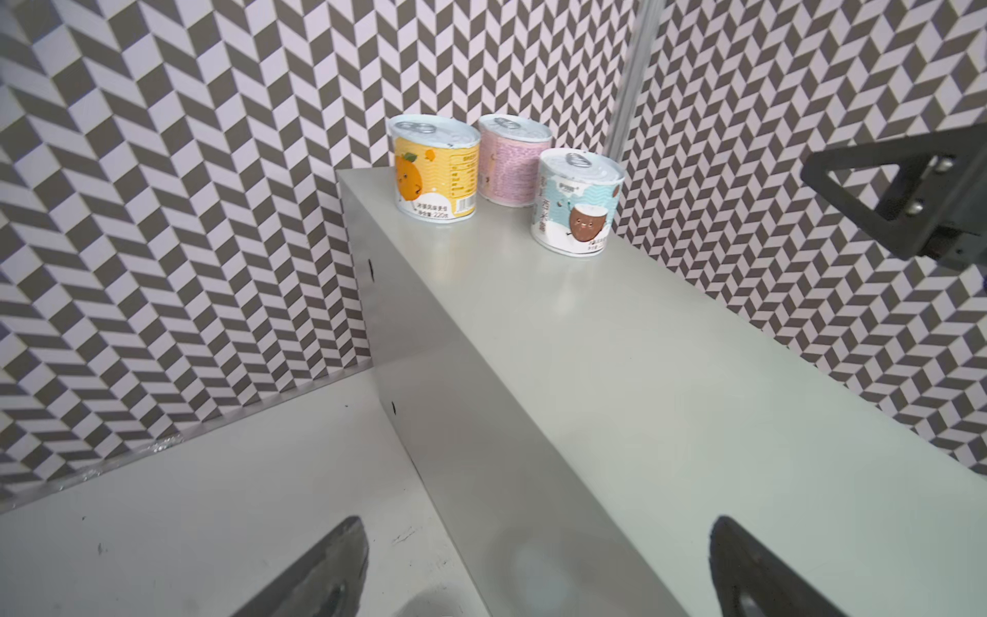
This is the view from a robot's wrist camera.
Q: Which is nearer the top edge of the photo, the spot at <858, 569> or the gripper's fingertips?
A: The gripper's fingertips
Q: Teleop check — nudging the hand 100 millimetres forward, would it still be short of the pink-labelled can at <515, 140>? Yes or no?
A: Yes
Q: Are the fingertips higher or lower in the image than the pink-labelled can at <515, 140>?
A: Lower
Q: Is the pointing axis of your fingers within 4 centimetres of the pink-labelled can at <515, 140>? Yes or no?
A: No
